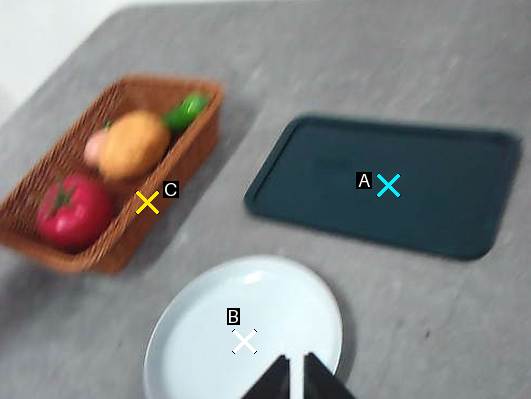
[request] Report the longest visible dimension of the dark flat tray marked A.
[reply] Roughly 269 mm.
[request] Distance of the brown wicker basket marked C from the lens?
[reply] Roughly 543 mm.
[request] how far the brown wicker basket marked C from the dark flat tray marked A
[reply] Roughly 265 mm.
